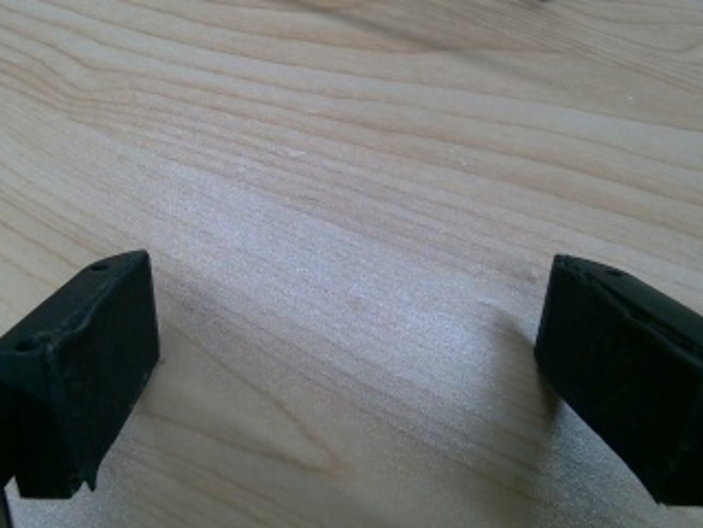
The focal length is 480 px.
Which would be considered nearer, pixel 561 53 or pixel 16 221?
pixel 16 221

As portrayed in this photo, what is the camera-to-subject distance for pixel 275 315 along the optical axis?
0.10 metres

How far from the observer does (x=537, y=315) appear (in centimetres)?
11.0

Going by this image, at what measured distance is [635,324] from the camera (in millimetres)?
72

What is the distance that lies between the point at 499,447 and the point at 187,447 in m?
0.06

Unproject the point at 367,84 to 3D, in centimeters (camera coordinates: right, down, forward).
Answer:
(0.4, -5.1, 13.7)

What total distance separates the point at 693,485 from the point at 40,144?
0.494 feet

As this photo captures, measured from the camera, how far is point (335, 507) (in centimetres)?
8.8

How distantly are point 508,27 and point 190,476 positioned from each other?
0.15 m

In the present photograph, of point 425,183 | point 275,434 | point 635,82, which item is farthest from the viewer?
point 635,82

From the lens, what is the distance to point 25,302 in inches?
3.92

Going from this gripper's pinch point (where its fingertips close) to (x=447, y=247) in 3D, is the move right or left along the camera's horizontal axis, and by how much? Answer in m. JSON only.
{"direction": "right", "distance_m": 0.024}

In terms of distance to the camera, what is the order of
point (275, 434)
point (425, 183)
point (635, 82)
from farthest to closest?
point (635, 82) > point (425, 183) > point (275, 434)

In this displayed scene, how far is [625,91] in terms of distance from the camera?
14.4 centimetres

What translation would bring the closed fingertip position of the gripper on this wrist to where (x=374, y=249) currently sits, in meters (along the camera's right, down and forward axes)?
(0.007, -0.010, 0.001)

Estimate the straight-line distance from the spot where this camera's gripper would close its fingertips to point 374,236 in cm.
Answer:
1.5

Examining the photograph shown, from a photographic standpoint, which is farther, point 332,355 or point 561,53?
point 561,53

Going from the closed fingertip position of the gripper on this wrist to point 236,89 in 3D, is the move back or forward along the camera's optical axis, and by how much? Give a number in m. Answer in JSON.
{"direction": "forward", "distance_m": 0.020}

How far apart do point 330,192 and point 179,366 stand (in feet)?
0.18

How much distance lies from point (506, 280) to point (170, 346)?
0.250 feet

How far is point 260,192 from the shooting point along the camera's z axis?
118 mm

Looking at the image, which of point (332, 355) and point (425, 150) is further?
point (425, 150)

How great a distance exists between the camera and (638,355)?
0.07m

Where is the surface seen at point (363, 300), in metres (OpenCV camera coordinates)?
(0.002, 0.008, 0.108)

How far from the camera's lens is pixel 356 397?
3.85 inches

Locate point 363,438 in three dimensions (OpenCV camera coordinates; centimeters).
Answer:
(0.2, 3.4, 9.4)
